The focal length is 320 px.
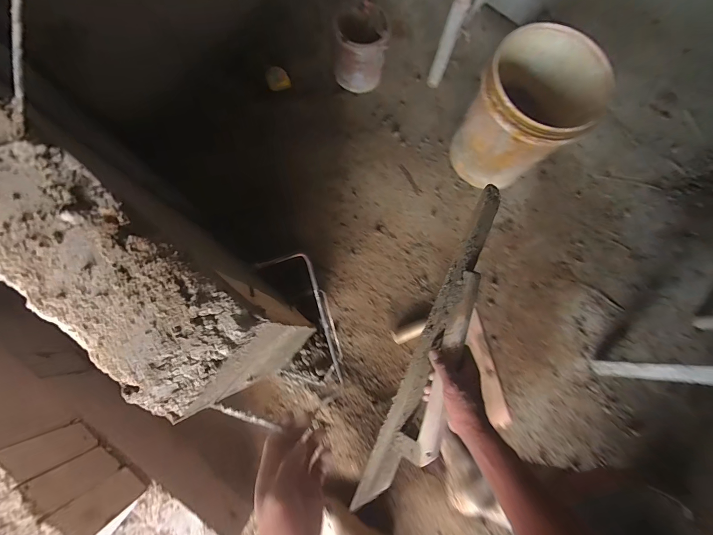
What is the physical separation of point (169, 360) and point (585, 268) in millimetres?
1197

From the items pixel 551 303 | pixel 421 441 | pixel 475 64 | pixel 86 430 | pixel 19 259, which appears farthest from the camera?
pixel 475 64

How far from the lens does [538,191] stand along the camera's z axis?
109.6 cm

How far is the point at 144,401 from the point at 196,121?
1040mm

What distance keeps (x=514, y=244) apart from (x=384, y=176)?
0.491m

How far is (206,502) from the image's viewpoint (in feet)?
2.677

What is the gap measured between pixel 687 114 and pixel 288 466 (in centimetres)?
188.4

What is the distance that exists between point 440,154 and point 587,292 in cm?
67.1

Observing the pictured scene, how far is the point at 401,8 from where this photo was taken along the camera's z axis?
124.5cm

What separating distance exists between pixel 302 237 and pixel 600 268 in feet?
3.265

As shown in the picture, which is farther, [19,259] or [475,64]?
[475,64]

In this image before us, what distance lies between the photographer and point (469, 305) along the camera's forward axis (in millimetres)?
512

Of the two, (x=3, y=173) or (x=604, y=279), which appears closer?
(x=3, y=173)

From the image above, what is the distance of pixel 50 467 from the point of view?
58.7cm

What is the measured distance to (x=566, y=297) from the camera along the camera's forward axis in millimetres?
1030

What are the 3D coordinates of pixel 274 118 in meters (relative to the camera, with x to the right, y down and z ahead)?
(-0.291, -0.531, 1.131)

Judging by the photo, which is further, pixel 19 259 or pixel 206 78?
pixel 206 78

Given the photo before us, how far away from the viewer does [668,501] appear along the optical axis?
0.453 metres

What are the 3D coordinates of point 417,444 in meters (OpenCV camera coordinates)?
(0.102, 0.293, 0.525)

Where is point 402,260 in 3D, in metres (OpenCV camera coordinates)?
(0.152, -0.024, 1.039)

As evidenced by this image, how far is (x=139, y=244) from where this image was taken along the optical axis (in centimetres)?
32.4

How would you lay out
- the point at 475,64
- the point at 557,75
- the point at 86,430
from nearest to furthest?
the point at 86,430 → the point at 557,75 → the point at 475,64

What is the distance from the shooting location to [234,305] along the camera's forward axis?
0.318 m
